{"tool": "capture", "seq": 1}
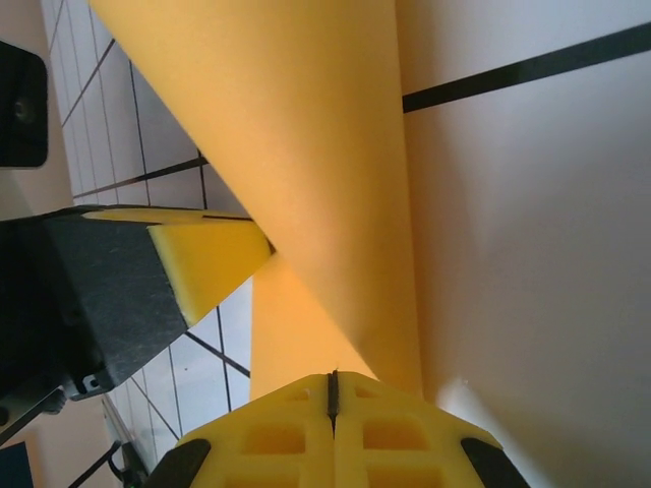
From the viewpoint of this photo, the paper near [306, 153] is 8.0 centimeters away.
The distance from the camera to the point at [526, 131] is 7.3 centimeters.
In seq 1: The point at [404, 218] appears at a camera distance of 8.9 centimeters.
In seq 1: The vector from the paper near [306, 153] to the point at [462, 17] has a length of 4.1 centimeters.
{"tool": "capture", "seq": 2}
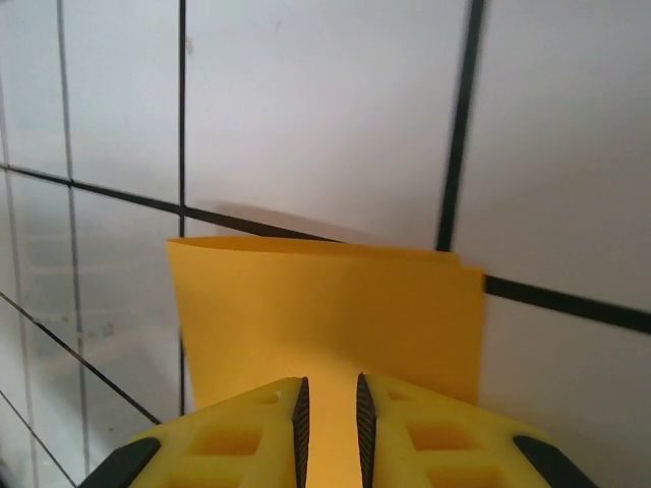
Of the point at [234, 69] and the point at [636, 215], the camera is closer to the point at [636, 215].
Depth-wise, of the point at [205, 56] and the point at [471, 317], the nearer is the point at [471, 317].
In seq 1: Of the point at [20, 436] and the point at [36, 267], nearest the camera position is the point at [36, 267].
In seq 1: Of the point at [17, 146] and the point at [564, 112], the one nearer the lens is the point at [564, 112].
